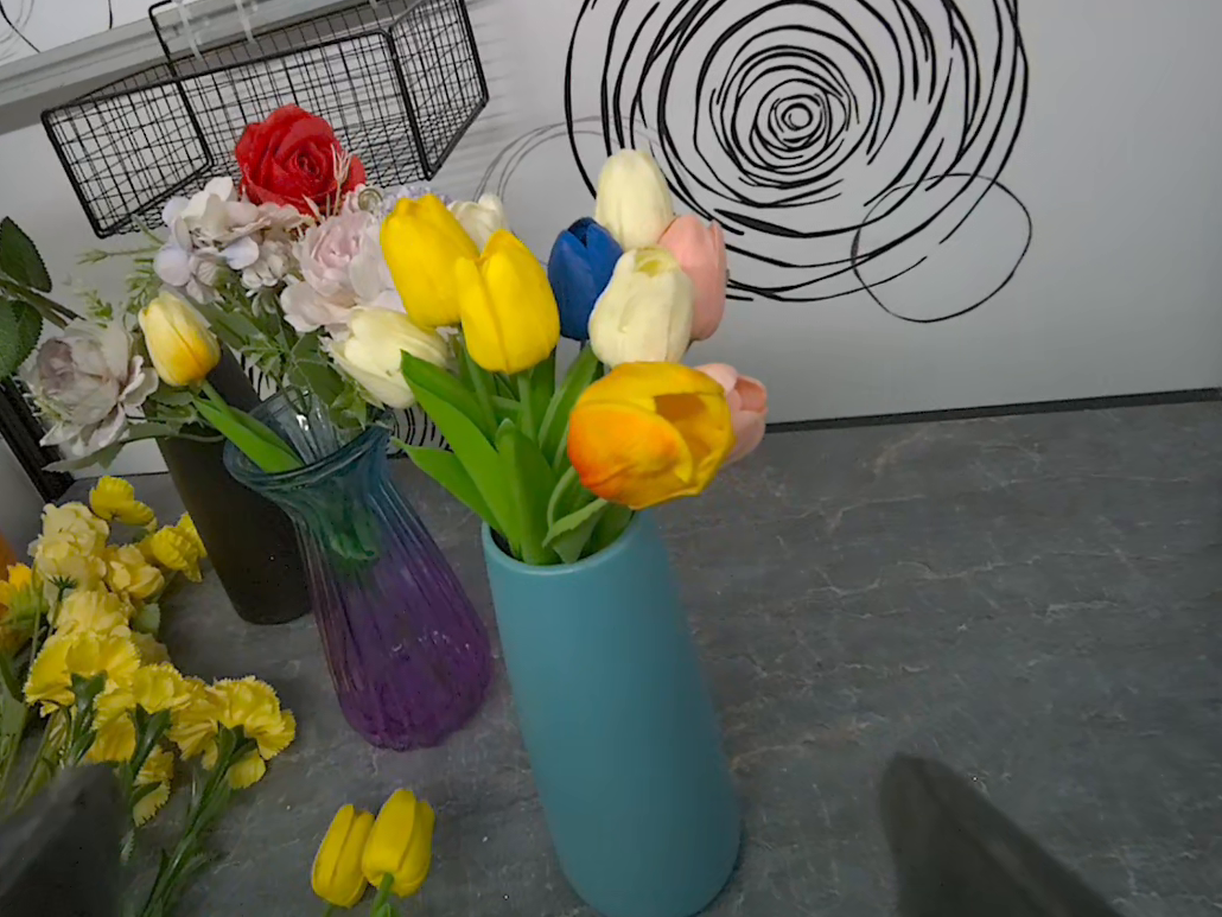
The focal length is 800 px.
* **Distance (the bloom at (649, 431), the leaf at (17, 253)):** 16.5 inches
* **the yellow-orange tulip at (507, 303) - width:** 1.2 inches
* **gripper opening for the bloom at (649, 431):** 1.5 inches
